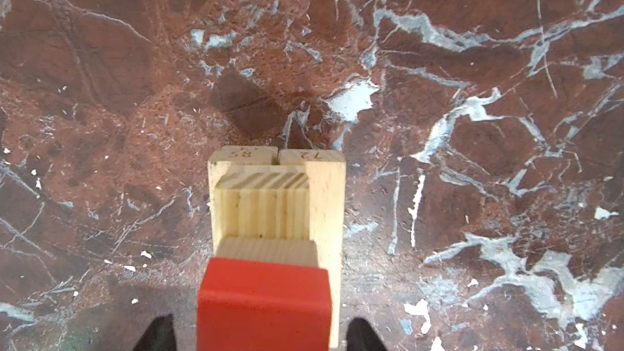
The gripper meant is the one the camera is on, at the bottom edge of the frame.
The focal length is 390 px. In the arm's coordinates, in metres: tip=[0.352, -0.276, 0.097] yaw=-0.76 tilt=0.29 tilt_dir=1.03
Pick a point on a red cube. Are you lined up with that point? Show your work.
Red cube: pixel (262, 340)
Spot straight below the gripper: (262, 347)
Gap right in the image ≈ 0.000 m
Gap up in the image ≈ 0.006 m
Image right, in the arm's axes = (cos(yaw), sin(yaw)) = (cos(-0.76), sin(-0.76)) = (0.725, -0.689)
Image up, in the arm's axes = (-sin(yaw), cos(yaw)) = (0.689, 0.725)
Move = gap right × image right + gap up × image up = 0.000 × (0.725, -0.689) + 0.006 × (0.689, 0.725) = (0.004, 0.004) m
Target = tip + move = (0.352, -0.276) + (0.004, 0.004) = (0.356, -0.272) m
Length of the move = √(0.004² + 0.004²) = 0.006 m
Lined up (within 0.02 m)? 0.006 < 0.02, so yes
